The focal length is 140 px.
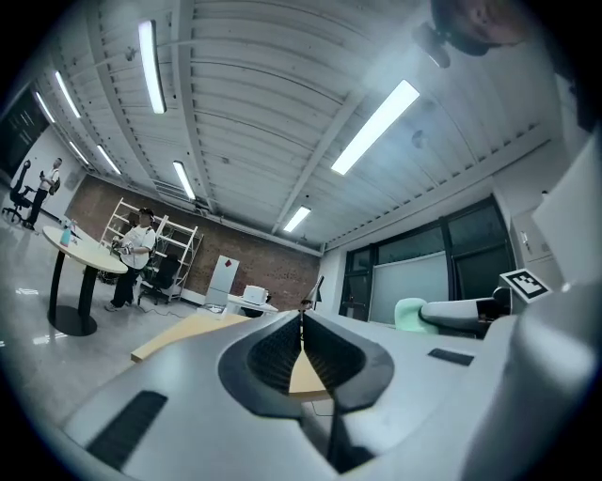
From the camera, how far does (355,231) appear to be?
3.564 meters

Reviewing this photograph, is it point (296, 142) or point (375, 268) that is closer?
point (296, 142)

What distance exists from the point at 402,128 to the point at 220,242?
482.9cm

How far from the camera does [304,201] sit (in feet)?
9.729

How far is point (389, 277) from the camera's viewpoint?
2.622 m

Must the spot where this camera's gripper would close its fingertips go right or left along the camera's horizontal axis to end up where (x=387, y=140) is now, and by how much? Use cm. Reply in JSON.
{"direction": "right", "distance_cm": 106.7}

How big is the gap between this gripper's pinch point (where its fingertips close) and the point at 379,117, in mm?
1600

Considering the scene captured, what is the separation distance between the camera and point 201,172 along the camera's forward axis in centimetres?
243.6

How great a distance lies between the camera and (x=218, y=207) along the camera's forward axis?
4023 millimetres

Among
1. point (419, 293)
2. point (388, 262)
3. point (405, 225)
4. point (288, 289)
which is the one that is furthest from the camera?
point (288, 289)

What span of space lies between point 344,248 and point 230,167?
11.700ft

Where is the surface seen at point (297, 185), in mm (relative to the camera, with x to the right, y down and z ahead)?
(-42, -942, 2308)

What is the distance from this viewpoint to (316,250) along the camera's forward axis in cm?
508.2

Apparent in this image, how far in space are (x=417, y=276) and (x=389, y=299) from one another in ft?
2.326

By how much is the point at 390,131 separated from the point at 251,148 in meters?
1.972

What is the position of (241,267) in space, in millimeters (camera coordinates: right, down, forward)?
(-1792, 806, 4091)

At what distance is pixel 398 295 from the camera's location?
7.562 feet

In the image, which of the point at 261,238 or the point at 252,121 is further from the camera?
the point at 261,238

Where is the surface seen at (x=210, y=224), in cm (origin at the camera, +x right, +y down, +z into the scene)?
(-285.6, -53.6, 405.1)

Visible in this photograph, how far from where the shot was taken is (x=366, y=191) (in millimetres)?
2272

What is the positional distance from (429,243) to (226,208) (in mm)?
5108

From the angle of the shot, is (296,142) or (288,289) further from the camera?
(288,289)

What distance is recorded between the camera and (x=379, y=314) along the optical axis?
2522 mm

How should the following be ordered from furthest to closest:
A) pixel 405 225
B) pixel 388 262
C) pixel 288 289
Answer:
1. pixel 288 289
2. pixel 388 262
3. pixel 405 225

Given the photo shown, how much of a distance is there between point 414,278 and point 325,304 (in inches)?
97.11

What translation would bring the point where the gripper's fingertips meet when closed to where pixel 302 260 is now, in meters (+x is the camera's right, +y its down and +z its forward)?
(0.069, 0.639, 4.772)

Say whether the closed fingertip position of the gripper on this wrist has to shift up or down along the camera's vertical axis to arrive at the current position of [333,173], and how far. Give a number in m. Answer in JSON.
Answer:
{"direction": "up", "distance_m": 1.141}
